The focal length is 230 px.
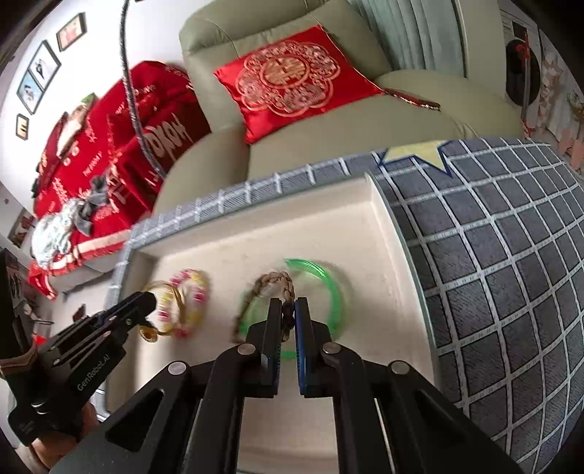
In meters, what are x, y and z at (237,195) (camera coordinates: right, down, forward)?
(-0.060, -0.067, 0.270)

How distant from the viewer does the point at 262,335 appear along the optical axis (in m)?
0.088

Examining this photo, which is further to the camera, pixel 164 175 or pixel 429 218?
pixel 164 175

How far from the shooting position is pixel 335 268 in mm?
171

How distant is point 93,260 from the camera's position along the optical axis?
38.12 inches

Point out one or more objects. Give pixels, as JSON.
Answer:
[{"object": "brown braided bracelet", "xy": [281, 283]}, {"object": "green bangle", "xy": [329, 281]}, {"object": "gray checked cloth", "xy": [511, 255]}]

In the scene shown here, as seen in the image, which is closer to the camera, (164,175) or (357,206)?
(357,206)

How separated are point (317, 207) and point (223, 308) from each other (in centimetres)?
12.2

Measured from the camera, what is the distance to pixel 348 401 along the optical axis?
4.9 cm

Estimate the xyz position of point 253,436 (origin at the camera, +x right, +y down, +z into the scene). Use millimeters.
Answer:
(-24, 136, 119)

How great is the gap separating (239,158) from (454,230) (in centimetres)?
51.2

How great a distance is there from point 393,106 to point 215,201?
45.9cm

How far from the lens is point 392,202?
186mm

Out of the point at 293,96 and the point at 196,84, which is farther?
the point at 196,84

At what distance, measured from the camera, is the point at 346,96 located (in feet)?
1.597

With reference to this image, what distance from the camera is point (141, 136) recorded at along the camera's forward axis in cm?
47.5

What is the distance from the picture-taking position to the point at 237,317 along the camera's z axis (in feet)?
0.576

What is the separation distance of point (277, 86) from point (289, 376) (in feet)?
2.154
